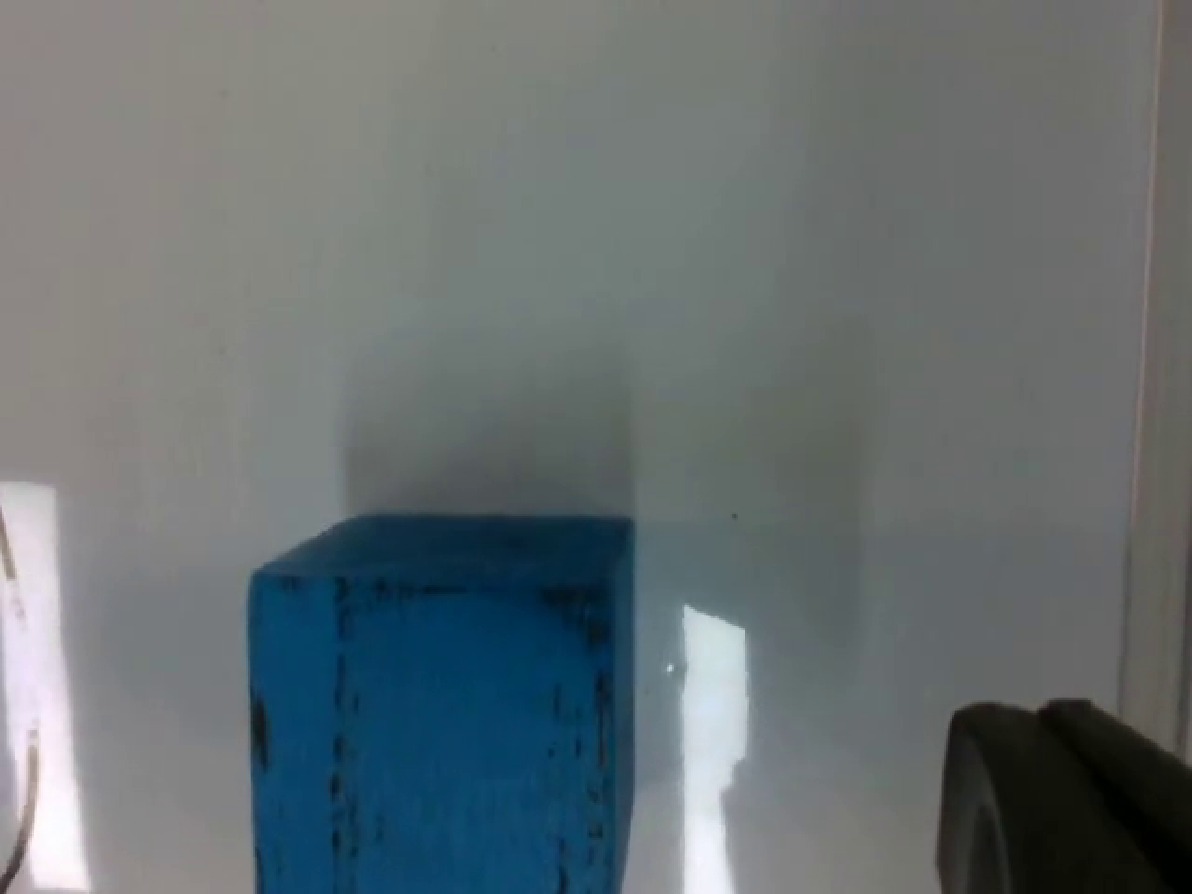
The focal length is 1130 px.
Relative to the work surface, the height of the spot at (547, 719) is 0.052 m.
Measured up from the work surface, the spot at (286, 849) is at 0.051 m.
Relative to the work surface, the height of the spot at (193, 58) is 0.000 m.
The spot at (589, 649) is 0.051 m above the work surface.
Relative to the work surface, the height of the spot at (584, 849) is 0.051 m.
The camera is 0.186 m above the work surface.
